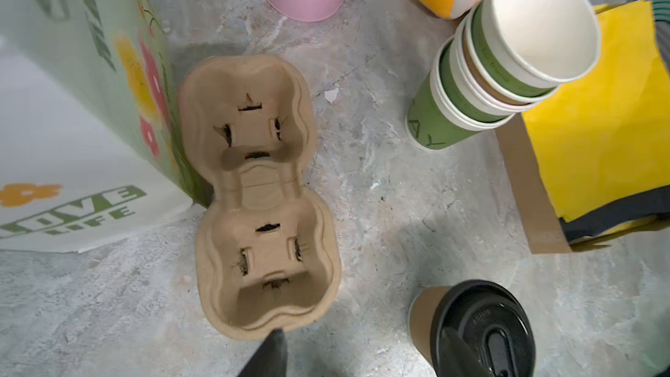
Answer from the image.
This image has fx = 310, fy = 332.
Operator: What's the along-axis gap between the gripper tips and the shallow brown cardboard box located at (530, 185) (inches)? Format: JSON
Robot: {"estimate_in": 9.8}
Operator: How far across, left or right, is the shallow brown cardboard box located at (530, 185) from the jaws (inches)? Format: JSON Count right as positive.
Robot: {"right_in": 7.8}
